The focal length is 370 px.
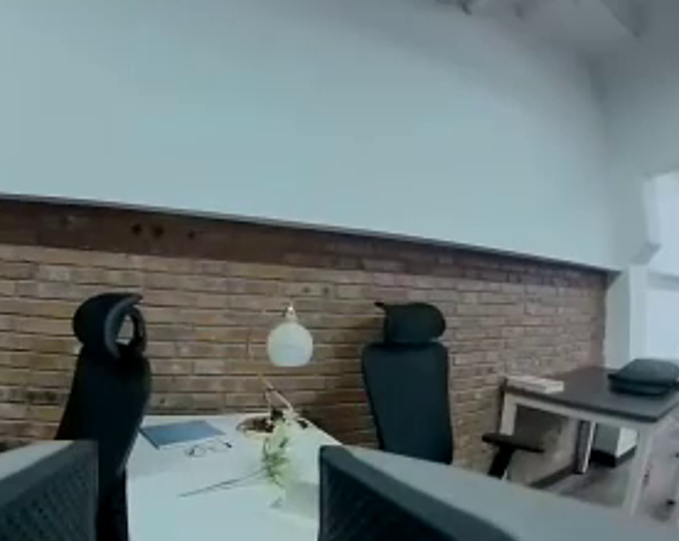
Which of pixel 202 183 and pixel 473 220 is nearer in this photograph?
pixel 202 183

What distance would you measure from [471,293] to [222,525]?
62.98 inches

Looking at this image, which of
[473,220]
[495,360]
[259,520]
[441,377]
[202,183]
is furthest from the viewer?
[495,360]

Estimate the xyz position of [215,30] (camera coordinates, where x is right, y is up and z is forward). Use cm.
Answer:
(-38.4, 85.9, 113.8)

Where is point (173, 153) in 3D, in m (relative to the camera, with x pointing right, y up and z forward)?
(-0.494, 0.370, 1.041)

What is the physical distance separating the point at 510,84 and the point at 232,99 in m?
1.65

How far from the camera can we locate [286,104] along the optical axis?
1.26m

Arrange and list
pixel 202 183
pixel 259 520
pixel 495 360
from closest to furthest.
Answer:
pixel 259 520
pixel 202 183
pixel 495 360

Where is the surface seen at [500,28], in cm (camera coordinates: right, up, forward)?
(104.0, 139.4, 207.8)

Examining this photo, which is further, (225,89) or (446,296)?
(446,296)

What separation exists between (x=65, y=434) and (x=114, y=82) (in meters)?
1.10

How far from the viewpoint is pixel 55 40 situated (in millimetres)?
838

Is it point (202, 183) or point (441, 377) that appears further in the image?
point (441, 377)

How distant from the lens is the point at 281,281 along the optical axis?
1366 mm

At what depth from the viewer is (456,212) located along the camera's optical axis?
5.511 ft

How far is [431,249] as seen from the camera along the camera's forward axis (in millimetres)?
1765

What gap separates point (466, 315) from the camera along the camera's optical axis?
6.155ft

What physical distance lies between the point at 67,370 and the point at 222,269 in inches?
24.89

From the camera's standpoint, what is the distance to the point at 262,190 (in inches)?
47.02

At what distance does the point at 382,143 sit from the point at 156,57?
35.41 inches

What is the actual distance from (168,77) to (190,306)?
0.78m

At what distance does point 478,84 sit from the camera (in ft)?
6.14

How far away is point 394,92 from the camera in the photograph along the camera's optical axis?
5.076 ft
